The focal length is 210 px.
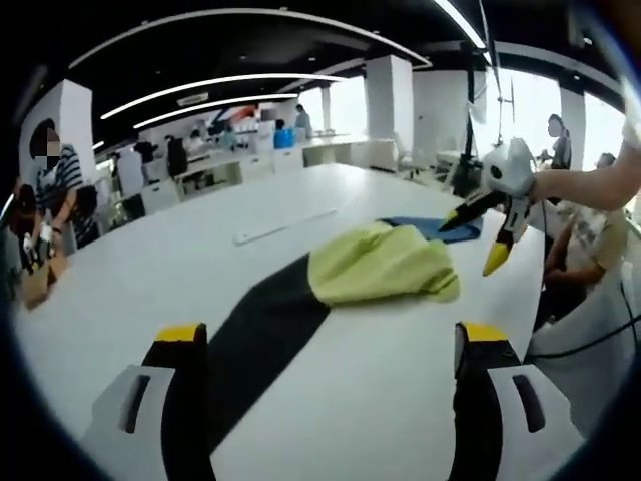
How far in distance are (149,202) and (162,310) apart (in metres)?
2.16

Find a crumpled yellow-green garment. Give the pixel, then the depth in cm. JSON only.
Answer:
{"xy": [386, 263], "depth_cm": 32.0}

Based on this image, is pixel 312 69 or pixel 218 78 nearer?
pixel 218 78

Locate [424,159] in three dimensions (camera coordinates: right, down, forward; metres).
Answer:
(1.665, -1.352, 3.311)

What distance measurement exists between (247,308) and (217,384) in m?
0.14

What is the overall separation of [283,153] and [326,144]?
2.189 feet

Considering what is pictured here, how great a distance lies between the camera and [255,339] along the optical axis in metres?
0.25

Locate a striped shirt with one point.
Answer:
[55,180]

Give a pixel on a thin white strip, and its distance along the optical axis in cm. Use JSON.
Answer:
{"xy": [285, 225], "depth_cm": 54.1}

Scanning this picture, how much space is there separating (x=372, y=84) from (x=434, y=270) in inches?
178.56

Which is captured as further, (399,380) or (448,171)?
(448,171)

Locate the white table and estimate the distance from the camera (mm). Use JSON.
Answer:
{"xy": [150, 272], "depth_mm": 379}

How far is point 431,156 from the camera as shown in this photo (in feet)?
10.85

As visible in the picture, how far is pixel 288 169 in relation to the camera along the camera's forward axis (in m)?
2.42

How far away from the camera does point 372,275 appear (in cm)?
31.5

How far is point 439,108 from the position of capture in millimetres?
3399

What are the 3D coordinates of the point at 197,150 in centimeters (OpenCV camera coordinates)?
(-351.8, -228.9, 454.3)

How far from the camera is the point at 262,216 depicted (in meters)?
0.60

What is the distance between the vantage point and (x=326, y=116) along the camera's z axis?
545.6cm

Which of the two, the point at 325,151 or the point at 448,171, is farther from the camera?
the point at 325,151

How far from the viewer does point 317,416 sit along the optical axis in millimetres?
168
